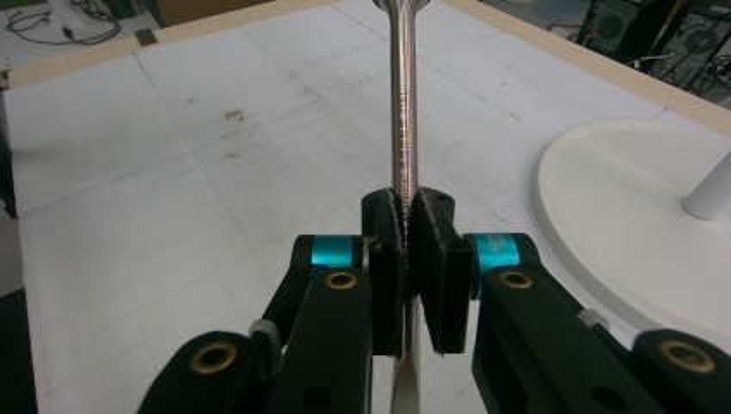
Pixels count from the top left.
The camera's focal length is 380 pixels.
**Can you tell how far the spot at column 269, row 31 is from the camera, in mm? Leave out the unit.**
453

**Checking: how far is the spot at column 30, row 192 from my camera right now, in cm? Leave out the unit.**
27.4

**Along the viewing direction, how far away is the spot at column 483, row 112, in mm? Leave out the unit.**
342

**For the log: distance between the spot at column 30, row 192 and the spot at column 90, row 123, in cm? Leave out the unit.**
8.5

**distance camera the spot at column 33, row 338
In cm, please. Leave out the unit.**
20.2

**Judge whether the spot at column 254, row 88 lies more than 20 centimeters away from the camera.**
Yep

